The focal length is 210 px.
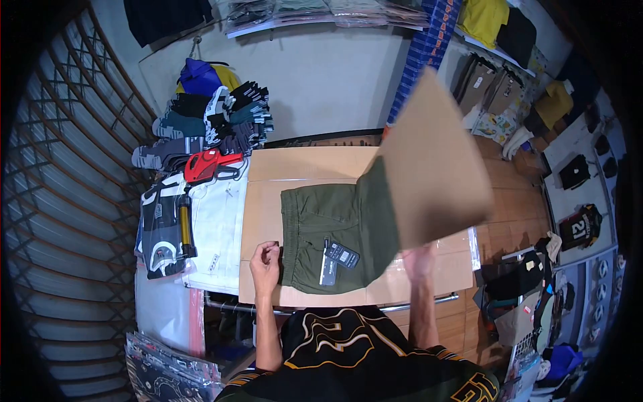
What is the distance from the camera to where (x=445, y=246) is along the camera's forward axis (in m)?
0.56

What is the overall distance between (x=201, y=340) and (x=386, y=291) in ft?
2.18

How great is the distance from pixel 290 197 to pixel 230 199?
21.7 cm

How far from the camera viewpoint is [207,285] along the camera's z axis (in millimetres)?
539

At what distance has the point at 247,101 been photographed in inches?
30.65

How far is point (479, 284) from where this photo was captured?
50.92 inches

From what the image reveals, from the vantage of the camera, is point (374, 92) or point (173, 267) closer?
point (173, 267)

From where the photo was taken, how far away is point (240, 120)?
2.461ft

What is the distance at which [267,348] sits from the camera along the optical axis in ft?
1.29

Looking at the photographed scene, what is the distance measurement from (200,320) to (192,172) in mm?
532

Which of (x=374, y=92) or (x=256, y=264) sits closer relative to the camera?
(x=256, y=264)

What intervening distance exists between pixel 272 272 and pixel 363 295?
0.849 feet

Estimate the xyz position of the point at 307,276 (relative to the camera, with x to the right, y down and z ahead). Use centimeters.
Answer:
(-2.8, 18.9, 52.7)

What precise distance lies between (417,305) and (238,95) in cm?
101.9

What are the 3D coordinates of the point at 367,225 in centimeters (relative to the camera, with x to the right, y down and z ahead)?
(12.4, 4.9, 50.3)

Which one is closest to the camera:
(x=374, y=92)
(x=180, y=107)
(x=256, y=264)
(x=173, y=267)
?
(x=256, y=264)

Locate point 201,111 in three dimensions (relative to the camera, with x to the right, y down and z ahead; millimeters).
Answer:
(-527, -429, 751)

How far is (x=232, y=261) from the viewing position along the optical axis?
0.57 meters

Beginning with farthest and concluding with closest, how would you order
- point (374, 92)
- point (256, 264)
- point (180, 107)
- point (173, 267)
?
point (374, 92), point (180, 107), point (173, 267), point (256, 264)

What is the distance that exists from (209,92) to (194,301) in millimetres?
1090

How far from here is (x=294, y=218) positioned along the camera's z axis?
1.896 ft

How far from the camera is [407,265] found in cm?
42.8
